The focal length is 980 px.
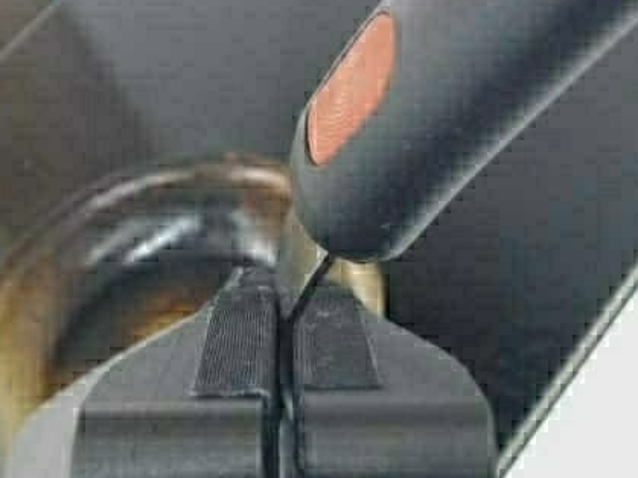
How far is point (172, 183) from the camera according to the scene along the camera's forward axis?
0.457 meters

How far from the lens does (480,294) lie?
1.324ft

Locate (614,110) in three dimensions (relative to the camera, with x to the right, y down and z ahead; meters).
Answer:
(0.131, -0.057, 0.433)

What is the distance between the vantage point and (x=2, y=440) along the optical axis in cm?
41.1

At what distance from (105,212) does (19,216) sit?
0.276 feet

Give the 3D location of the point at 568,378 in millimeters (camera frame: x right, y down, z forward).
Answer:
(95, 53, 374)

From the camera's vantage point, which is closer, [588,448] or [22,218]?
[588,448]

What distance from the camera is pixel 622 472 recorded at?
13.86 inches

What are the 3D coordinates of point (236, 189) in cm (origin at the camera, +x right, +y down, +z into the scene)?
(-3.8, -2.3, 45.1)

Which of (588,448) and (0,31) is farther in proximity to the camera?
(0,31)

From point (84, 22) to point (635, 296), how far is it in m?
0.369

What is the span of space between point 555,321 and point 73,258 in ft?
0.708

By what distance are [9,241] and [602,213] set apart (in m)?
0.297

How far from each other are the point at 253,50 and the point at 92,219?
0.135 meters

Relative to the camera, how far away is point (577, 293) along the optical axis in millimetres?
391

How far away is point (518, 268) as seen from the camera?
40.5cm

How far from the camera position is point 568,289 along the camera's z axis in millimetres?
393

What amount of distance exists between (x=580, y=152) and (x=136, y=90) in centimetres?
24.7

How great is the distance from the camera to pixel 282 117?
0.490m

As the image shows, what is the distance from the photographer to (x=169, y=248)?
441 millimetres
